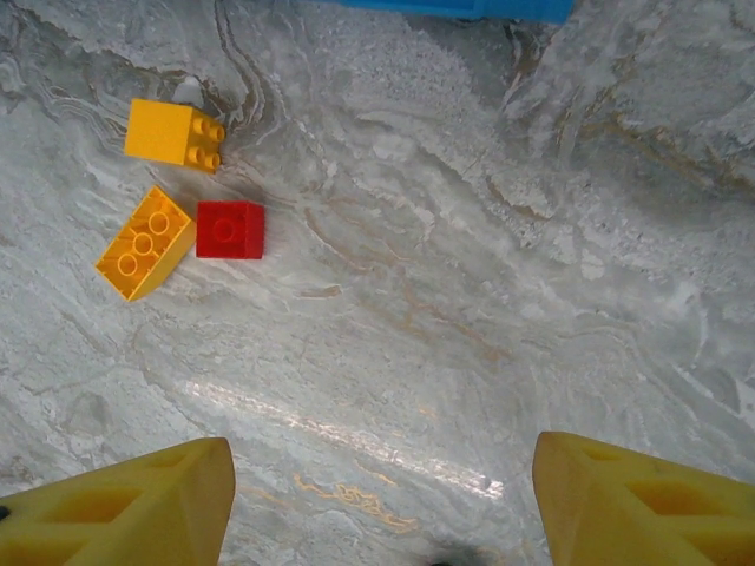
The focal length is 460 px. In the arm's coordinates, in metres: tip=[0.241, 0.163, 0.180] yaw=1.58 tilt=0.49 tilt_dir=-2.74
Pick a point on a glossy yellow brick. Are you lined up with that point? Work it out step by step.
Glossy yellow brick: pixel (158, 235)
Where the gripper would land: (442, 349)
Offset right in the image ≈ -0.160 m
Offset up in the image ≈ 0.068 m
Image right, in the arm's axes = (cos(yaw), sin(yaw)) = (cos(1.58), sin(1.58)) = (-0.009, 1.000)
Image up, in the arm's axes = (-sin(yaw), cos(yaw)) = (-1.000, -0.009)
Move = offset right × image right + offset up × image up = -0.160 × (-0.009, 1.000) + 0.068 × (-1.000, -0.009) = (-0.067, -0.161) m
New position = tip + move = (0.241, 0.163) + (-0.067, -0.161) = (0.174, 0.002) m
Length of the move = √((-0.067)² + (-0.161)²) = 0.174 m
Lined up (within 0.02 m)? 0.174 ≥ 0.02, so no
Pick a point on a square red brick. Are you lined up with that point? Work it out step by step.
Square red brick: pixel (229, 226)
Where the gripper would land: (442, 349)
Offset right in the image ≈ -0.115 m
Offset up in the image ≈ 0.071 m
Image right, in the arm's axes = (cos(yaw), sin(yaw)) = (cos(1.58), sin(1.58)) = (-0.009, 1.000)
Image up, in the arm's axes = (-sin(yaw), cos(yaw)) = (-1.000, -0.009)
Move = offset right × image right + offset up × image up = -0.115 × (-0.009, 1.000) + 0.071 × (-1.000, -0.009) = (-0.070, -0.116) m
New position = tip + move = (0.241, 0.163) + (-0.070, -0.116) = (0.171, 0.047) m
Length of the move = √((-0.070)² + (-0.116)²) = 0.135 m
Lined up (within 0.02 m)? 0.135 ≥ 0.02, so no
